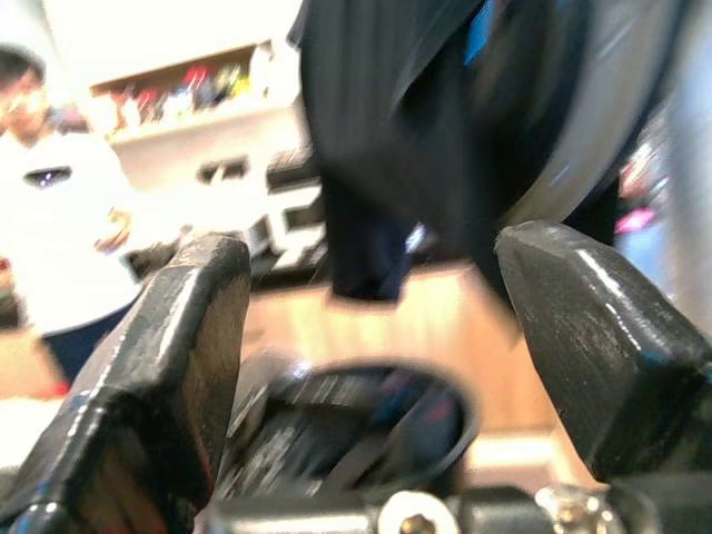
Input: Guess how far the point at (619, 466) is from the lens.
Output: 0.067 meters
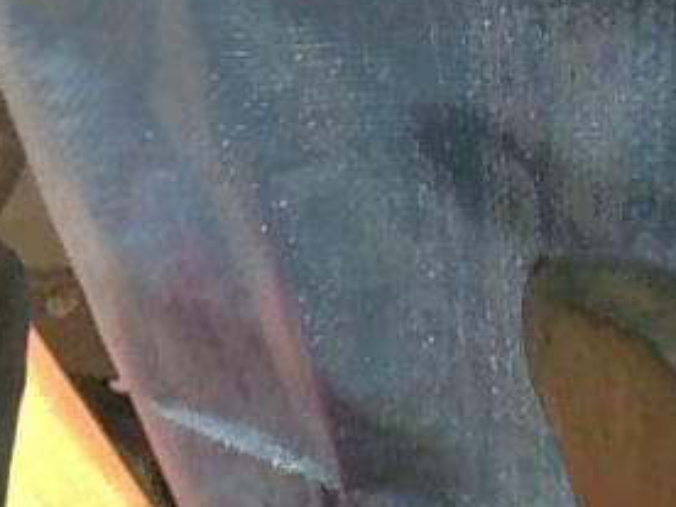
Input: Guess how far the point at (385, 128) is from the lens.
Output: 0.246 meters
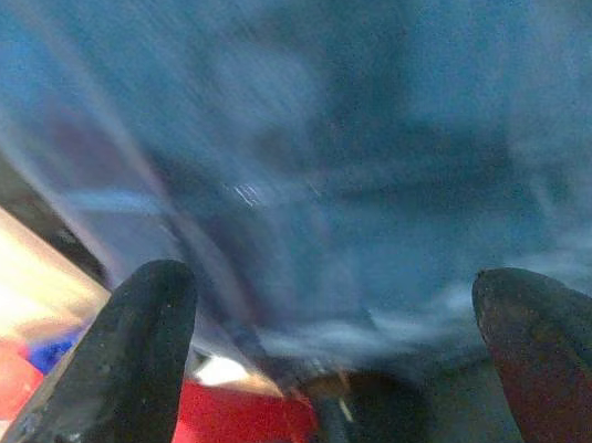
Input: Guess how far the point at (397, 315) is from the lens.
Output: 0.416 meters
